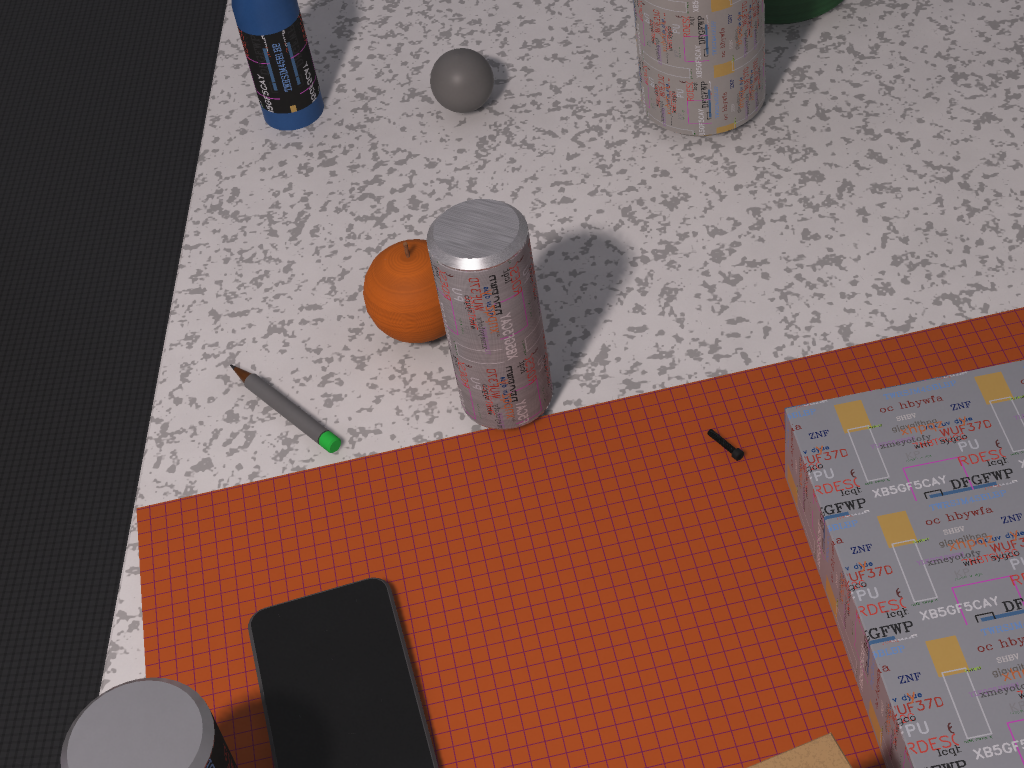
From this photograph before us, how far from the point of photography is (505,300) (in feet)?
2.951

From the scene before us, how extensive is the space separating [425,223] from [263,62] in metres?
0.159

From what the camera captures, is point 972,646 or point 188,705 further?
point 972,646

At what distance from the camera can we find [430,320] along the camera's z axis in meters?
0.999

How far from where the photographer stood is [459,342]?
0.929 metres

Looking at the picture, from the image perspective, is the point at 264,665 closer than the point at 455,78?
Yes

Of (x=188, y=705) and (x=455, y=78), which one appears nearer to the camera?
(x=188, y=705)

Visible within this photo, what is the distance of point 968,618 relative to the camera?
792 mm

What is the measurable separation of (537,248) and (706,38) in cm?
16.5

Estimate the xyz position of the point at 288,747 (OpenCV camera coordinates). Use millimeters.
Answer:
(-109, 178, 847)

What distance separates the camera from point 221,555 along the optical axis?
94.2cm

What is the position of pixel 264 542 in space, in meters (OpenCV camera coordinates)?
(-0.135, 0.086, 0.945)

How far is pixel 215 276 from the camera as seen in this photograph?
109.5 centimetres

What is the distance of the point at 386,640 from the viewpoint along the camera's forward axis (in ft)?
2.895

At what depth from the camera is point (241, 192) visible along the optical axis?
3.760ft

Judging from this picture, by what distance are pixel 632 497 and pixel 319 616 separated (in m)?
0.179

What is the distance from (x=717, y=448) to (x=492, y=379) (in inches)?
5.09
